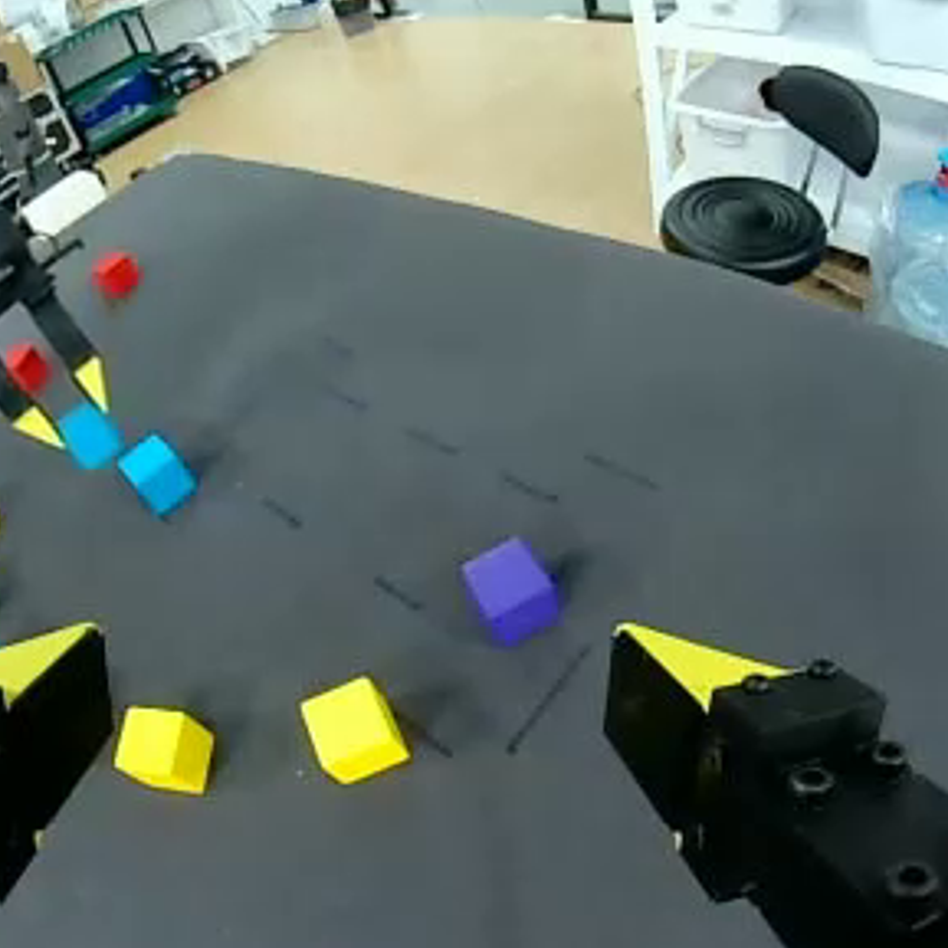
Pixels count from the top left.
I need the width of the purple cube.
32mm
